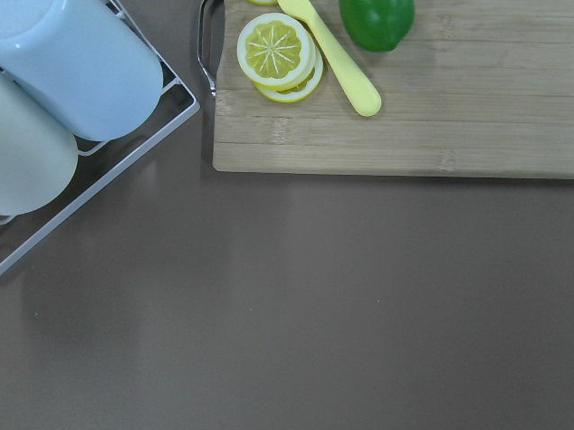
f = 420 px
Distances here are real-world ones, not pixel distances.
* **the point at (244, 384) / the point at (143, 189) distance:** 7.1 inches
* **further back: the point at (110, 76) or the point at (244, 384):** the point at (244, 384)
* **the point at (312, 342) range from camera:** 13.2 inches
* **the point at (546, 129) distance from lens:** 13.1 inches
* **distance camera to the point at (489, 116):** 13.2 inches
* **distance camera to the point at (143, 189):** 13.9 inches
